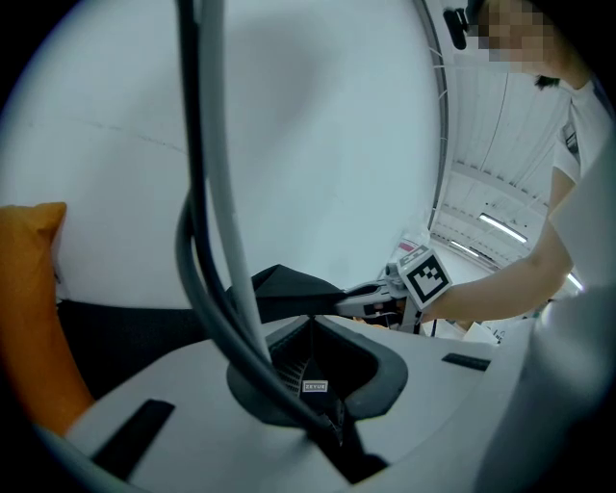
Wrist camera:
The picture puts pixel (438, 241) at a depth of 460 cm.
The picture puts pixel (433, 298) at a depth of 17 cm.
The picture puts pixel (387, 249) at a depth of 111 cm.
